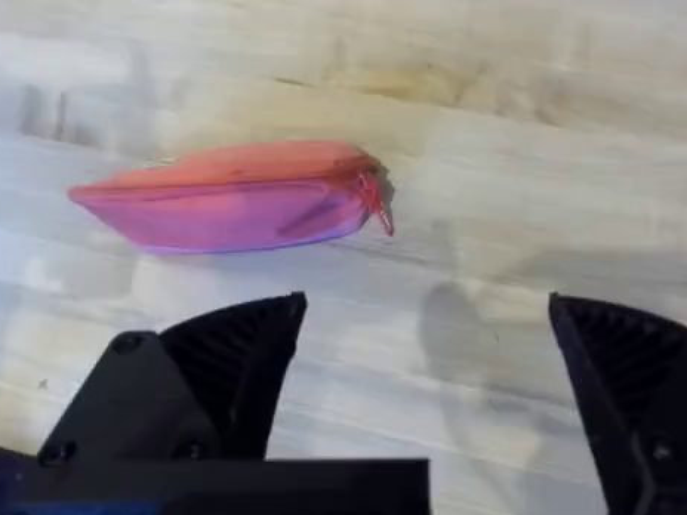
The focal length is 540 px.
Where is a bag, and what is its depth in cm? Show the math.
Pixel: (231, 196)
Opposite edges: (92, 213), (388, 183)
Size in the image = sqrt((388 - 92)^2 + (213 - 183)^2) = 298 px
True size: about 22.9 cm
Distance from the camera = focal length * true size / size in the image = 540 * 22.9 / 298 = 41.5 cm
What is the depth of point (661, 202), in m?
0.437
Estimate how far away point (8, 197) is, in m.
0.507
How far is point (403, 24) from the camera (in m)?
0.466
